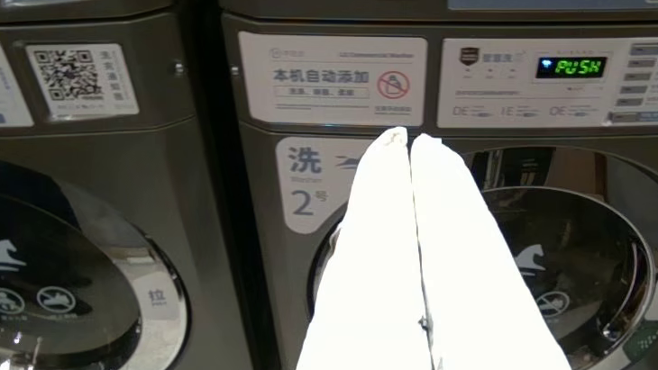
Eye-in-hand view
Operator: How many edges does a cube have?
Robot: Twelve
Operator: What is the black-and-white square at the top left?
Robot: A QR code
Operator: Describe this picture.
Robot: Dark grey washing machines with round doors and Chinese labels stand side by side, with a white two-part gripper in front of them.
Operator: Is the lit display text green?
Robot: Yes, it's green
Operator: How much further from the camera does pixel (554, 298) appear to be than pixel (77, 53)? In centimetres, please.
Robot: around 20.6cm
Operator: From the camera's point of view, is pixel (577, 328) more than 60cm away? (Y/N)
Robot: Y
